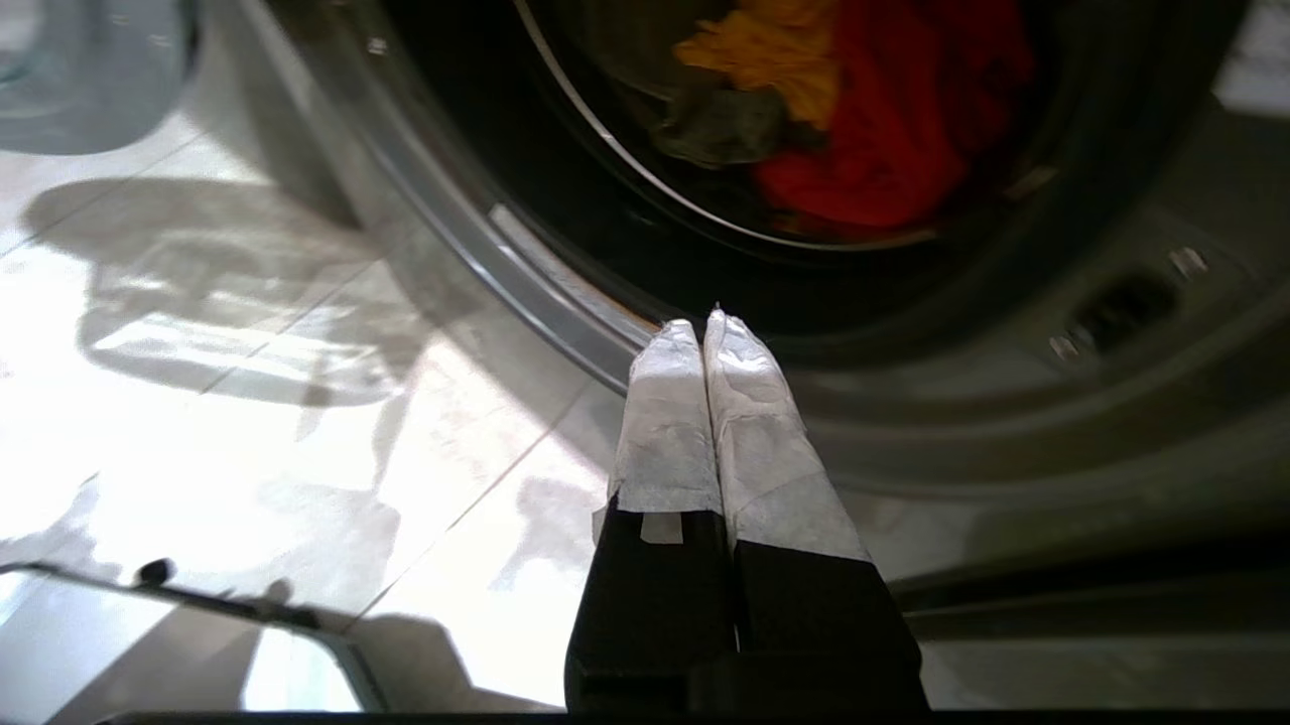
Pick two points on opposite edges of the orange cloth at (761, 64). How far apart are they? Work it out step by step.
Actual size ≈ 13.7 cm
Edges: (687, 64), (837, 64)
Size in the image = 837 − 687 = 150 px
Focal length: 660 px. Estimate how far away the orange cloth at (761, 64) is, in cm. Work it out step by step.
Distance = focal length × actual size ÷ size in the image = 660 × 13.7 ÷ 150 = 60.3 cm
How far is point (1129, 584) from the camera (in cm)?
33.2
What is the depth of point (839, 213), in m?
0.580
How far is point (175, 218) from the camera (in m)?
0.851
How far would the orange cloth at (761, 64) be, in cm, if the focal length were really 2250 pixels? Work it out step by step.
Distance = focal length × actual size ÷ size in the image = 2250 × 13.7 ÷ 150 = 205.5 cm
